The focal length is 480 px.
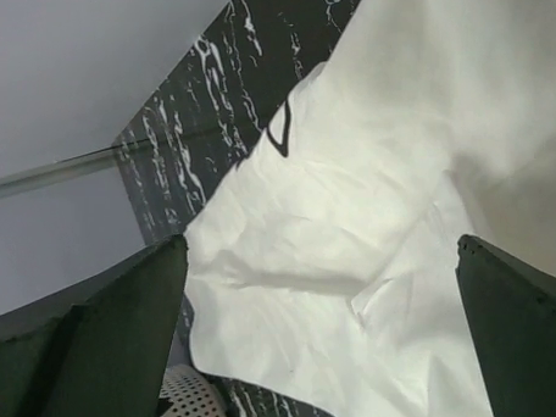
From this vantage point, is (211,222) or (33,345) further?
(211,222)

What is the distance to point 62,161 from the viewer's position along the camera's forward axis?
81.8cm

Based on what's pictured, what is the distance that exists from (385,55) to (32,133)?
1.610 ft

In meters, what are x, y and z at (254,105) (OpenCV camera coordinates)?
(-0.017, -0.074, 0.341)

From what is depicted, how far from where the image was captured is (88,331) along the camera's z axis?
9.4cm

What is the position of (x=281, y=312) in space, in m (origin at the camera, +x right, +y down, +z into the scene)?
(0.003, 0.086, 0.400)

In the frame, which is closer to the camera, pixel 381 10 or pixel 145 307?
pixel 145 307

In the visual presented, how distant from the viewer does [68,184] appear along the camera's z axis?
2.742ft

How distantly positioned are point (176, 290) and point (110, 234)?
0.76 metres

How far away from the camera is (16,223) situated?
2.630 ft

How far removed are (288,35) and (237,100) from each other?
0.316 feet

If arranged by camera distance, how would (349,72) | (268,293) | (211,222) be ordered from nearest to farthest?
(349,72)
(268,293)
(211,222)

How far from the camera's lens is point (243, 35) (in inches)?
12.59

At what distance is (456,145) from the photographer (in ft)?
0.60

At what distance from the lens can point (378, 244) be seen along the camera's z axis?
0.850 feet

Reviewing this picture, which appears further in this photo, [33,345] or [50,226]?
[50,226]

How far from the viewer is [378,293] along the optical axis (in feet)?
0.84

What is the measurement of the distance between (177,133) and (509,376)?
0.45 metres

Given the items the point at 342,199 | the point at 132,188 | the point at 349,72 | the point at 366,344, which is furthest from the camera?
the point at 132,188

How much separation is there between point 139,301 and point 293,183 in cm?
18.5

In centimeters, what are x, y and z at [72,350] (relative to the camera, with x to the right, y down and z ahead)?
(-3.6, 2.5, 8.9)

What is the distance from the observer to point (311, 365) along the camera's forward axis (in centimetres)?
38.5

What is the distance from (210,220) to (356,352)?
0.681 feet
